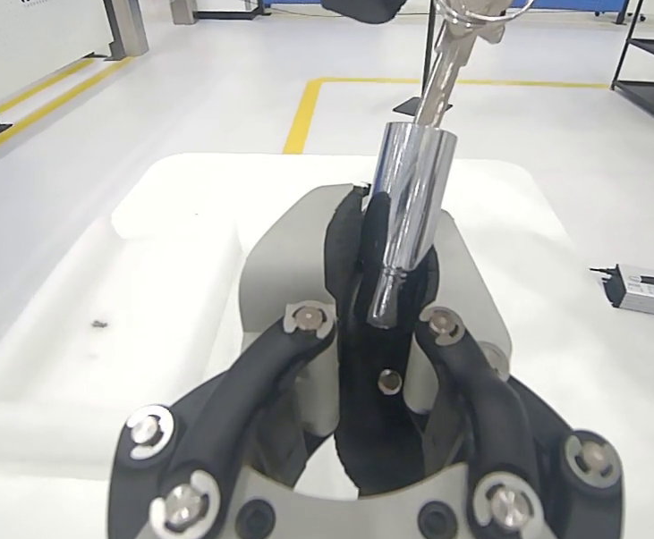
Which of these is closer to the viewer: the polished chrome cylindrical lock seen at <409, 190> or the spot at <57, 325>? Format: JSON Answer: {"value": "polished chrome cylindrical lock seen at <409, 190>"}
